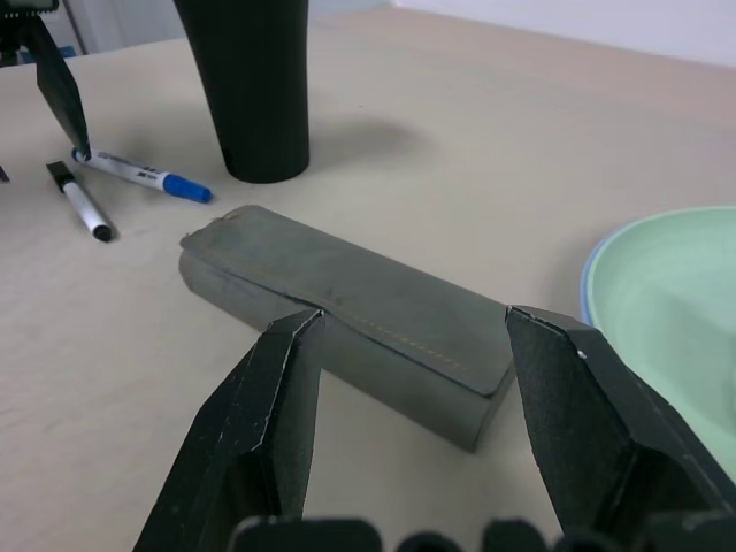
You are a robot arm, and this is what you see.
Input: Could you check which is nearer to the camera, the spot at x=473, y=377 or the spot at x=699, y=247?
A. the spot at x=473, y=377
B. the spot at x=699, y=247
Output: A. the spot at x=473, y=377
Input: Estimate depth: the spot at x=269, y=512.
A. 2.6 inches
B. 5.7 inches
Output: A. 2.6 inches
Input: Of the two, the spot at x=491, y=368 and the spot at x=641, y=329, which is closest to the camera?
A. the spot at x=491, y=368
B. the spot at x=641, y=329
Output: A. the spot at x=491, y=368
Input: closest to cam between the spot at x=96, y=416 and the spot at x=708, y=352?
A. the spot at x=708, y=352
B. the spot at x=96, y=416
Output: B. the spot at x=96, y=416
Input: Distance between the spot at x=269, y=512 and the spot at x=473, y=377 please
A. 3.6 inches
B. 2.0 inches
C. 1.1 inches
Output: A. 3.6 inches
